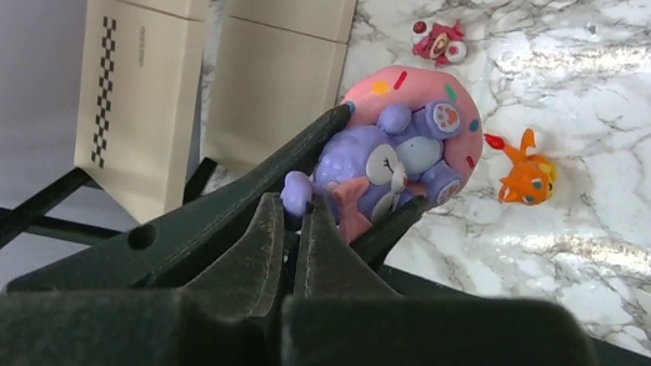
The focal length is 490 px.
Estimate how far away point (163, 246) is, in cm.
16.0
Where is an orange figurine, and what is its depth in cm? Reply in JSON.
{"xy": [529, 185], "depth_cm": 41.9}
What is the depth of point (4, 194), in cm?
69.8
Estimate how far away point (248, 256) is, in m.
0.094
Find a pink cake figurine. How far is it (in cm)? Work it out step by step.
Pixel: (442, 45)
Edge pixels: (414, 44), (464, 44)
Size in pixels = 464 - 414 = 50 px
Physical size: about 5.3 cm
Depth = focal length * physical size / size in pixels = 490 * 5.3 / 50 = 51.9 cm
